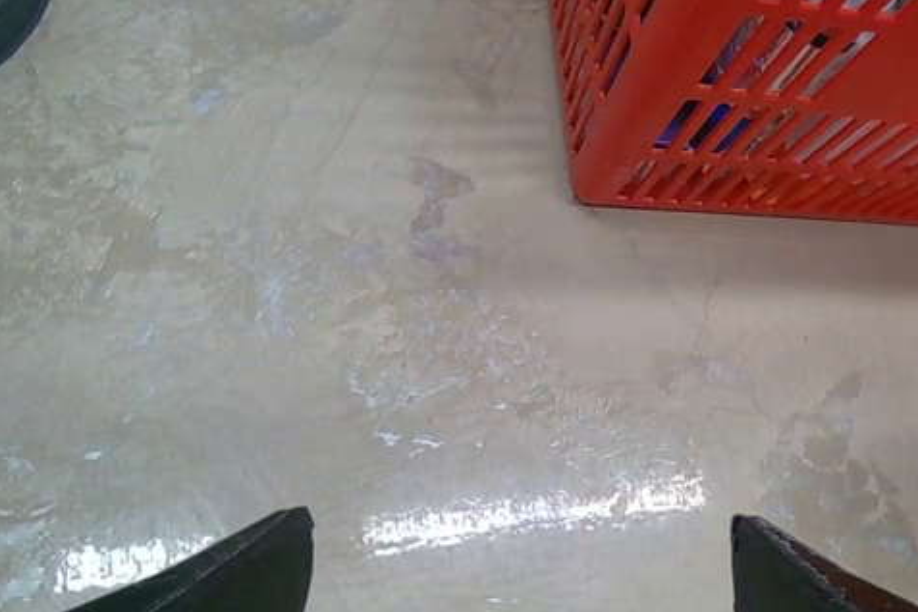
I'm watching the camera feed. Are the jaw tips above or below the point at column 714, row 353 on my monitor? below
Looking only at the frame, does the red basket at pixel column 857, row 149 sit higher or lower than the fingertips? higher
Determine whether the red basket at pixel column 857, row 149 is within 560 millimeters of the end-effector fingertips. yes
